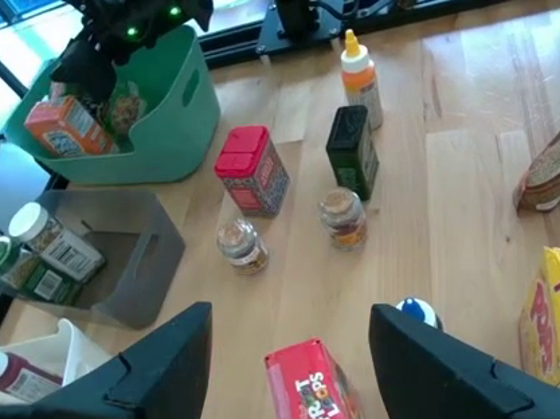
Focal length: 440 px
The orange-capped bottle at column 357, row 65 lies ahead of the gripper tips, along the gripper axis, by 38.2 centimetres.
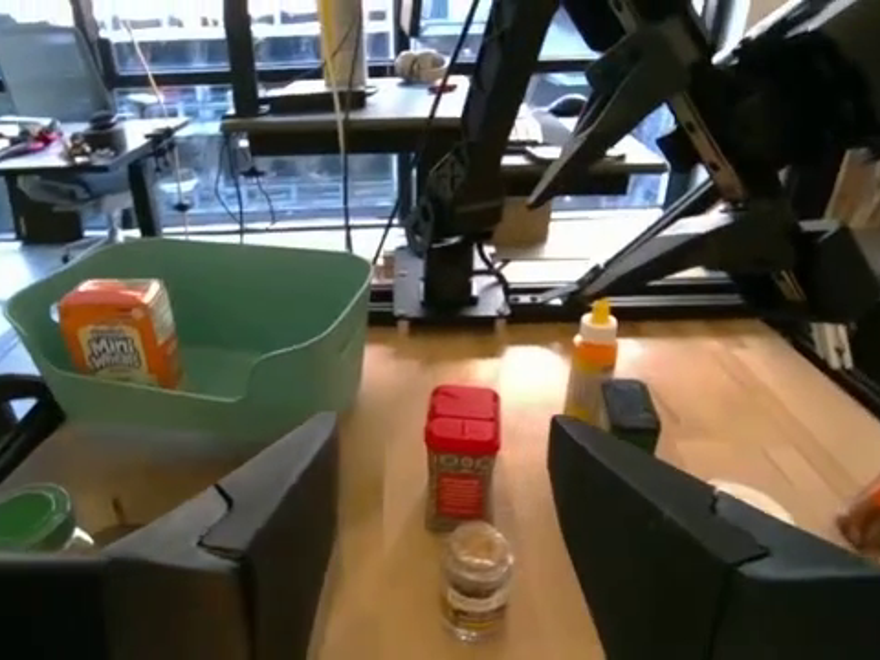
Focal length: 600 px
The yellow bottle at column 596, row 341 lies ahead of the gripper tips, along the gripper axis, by 33.8 centimetres.
